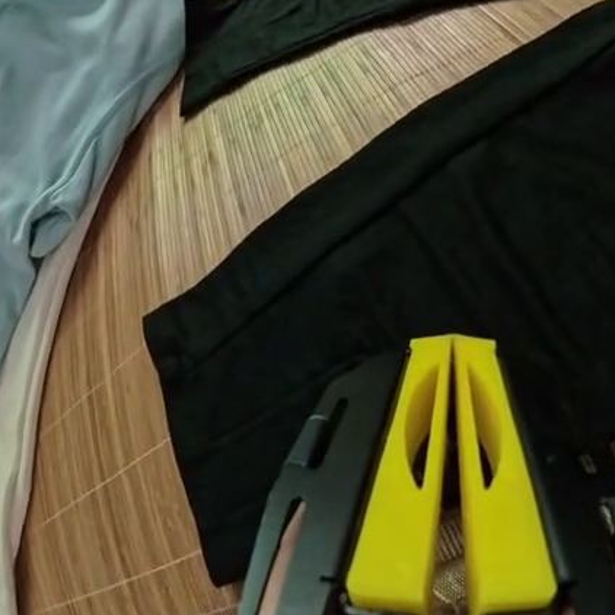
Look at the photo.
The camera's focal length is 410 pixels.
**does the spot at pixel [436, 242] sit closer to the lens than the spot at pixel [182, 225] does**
Yes.

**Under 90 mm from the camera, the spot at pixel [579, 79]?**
No.

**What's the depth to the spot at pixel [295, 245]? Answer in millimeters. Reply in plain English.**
From the lens, the spot at pixel [295, 245] is about 239 mm away.

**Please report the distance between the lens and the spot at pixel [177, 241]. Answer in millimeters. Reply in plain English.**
In camera coordinates, the spot at pixel [177, 241] has a depth of 311 mm.

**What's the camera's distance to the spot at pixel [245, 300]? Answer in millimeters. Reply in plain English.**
The spot at pixel [245, 300] sits 246 mm from the camera.

